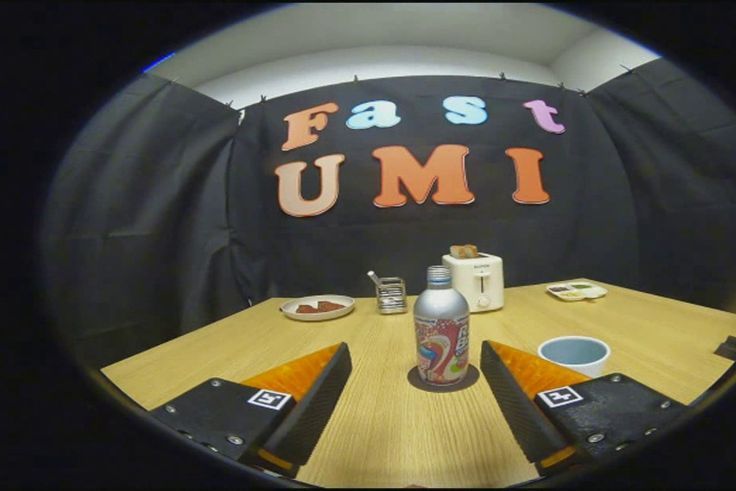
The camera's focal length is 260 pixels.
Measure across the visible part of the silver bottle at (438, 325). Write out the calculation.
True size ≈ 6.4 cm
Edges: (414, 327), (469, 324)
Size in the image = sqrt((469 - 414)^2 + (327 - 324)^2) = 55 px
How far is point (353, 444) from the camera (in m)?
0.18
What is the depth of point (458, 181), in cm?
86.2
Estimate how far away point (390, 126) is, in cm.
87.6
